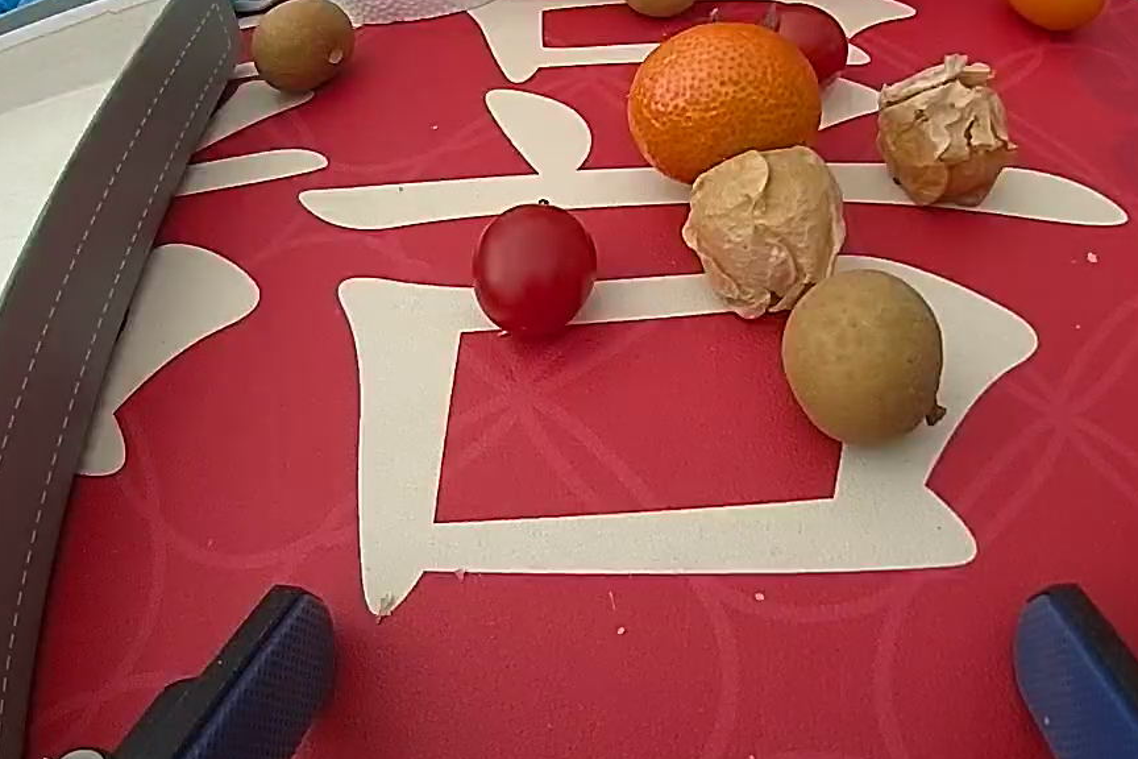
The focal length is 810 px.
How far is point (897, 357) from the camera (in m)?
0.12
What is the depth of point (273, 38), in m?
0.17
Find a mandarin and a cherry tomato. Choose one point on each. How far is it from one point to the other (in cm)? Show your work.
Mandarin: at (717, 94), depth: about 13.9 cm
Cherry tomato: at (534, 266), depth: about 13.2 cm
Offset across the image: about 4.5 cm
Depth offset = 13.9 - 13.2 = 0.7 cm
Total distance = sqrt(offset across the image^2 + depth offset^2) = sqrt(4.5^2 + 0.7^2) = 4.6 cm
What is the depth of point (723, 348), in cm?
14.3
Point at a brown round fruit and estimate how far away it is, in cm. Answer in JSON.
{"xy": [307, 40], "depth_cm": 17.7}
